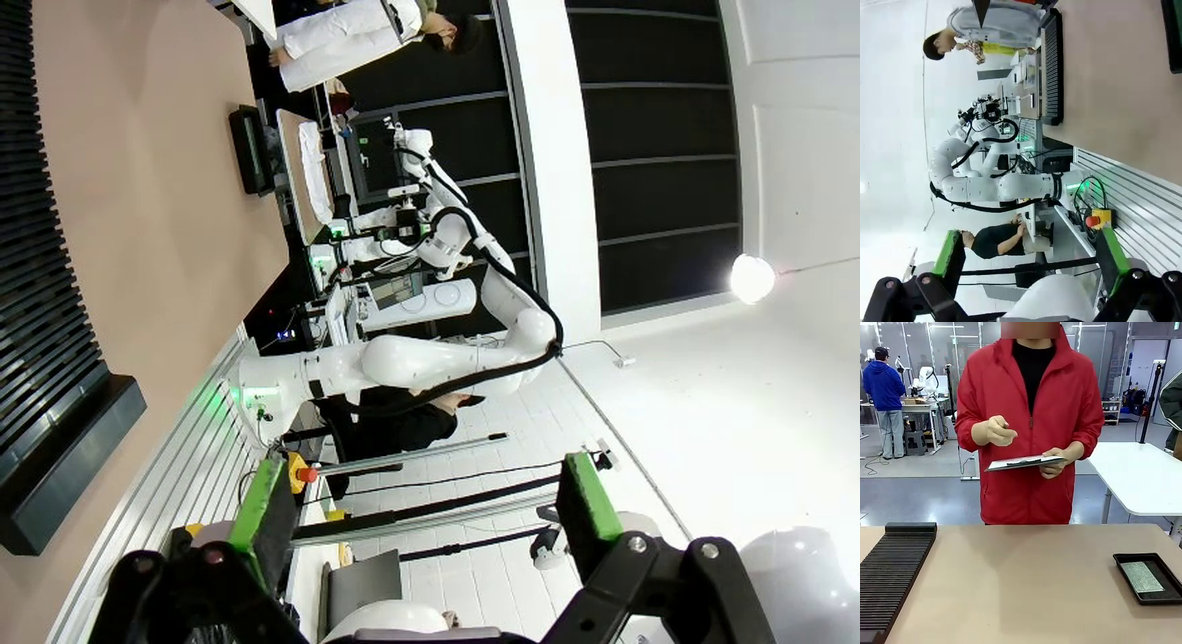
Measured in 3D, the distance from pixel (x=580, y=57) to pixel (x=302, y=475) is 16 ft.
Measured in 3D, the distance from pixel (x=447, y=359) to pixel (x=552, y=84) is 13 ft.
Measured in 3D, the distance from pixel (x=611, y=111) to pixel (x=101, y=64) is 17 ft.
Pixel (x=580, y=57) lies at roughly 14 ft from the camera.
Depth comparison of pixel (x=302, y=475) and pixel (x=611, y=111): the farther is pixel (x=611, y=111).
